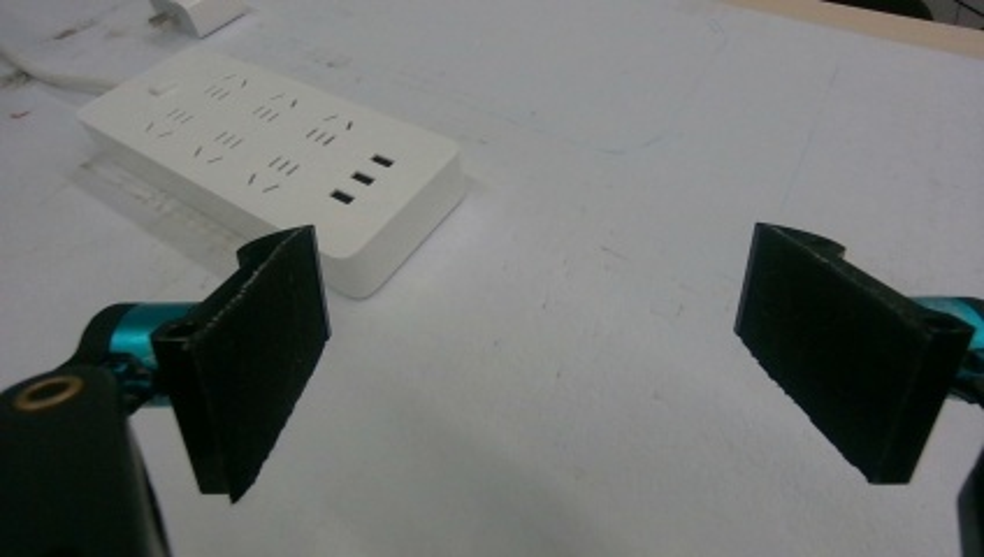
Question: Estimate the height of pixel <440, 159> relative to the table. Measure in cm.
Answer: 3.0

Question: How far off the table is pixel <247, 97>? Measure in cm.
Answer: 3.0

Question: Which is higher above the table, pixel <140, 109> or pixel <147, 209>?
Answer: pixel <140, 109>

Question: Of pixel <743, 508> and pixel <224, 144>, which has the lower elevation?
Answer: pixel <743, 508>

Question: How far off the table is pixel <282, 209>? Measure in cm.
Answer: 2.9

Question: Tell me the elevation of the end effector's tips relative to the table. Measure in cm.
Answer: 9.0

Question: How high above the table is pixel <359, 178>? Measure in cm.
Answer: 3.0

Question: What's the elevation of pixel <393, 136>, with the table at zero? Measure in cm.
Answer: 3.0

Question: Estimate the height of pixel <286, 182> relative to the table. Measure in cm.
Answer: 2.9

